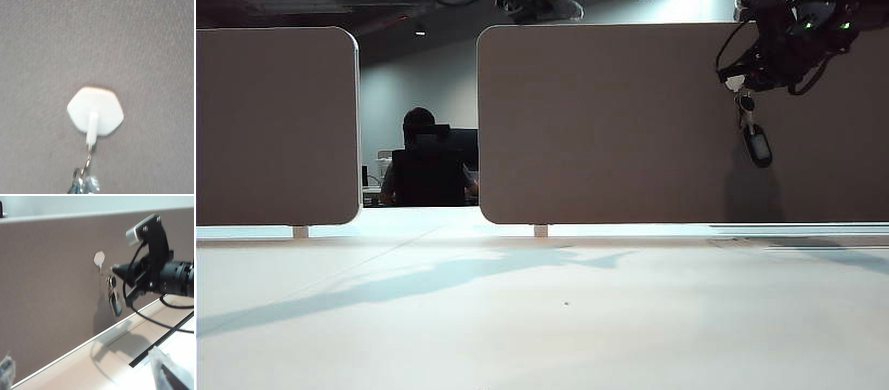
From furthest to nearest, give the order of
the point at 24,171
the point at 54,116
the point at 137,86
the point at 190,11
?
the point at 24,171 → the point at 54,116 → the point at 137,86 → the point at 190,11

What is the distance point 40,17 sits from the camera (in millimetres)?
110

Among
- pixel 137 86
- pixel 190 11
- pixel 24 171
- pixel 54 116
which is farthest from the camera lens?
pixel 24 171

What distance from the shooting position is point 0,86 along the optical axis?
13.5 cm

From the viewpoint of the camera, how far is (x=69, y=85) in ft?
0.416

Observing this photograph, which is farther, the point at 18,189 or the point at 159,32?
the point at 18,189

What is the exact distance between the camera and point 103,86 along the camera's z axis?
0.405 feet

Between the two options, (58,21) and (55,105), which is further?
(55,105)

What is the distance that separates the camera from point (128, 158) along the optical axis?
0.147 metres

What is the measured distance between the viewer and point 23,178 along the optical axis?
177 millimetres

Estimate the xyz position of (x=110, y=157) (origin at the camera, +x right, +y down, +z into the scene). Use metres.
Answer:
(0.009, 0.040, 0.150)

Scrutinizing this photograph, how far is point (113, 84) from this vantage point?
122mm

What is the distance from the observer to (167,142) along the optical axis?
0.444 feet

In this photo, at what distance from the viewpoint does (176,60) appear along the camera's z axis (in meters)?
0.110

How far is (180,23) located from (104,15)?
34mm

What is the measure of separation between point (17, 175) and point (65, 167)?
0.042 metres

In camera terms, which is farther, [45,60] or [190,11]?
[45,60]

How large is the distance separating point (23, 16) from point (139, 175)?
0.394ft

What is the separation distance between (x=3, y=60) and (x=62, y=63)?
33mm

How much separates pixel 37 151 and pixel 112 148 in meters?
0.053

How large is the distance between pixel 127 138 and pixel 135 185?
1.69 inches

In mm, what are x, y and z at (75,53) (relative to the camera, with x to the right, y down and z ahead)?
(-11, -22, 117)

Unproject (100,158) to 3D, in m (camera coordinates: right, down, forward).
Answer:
(0.003, 0.041, 0.152)
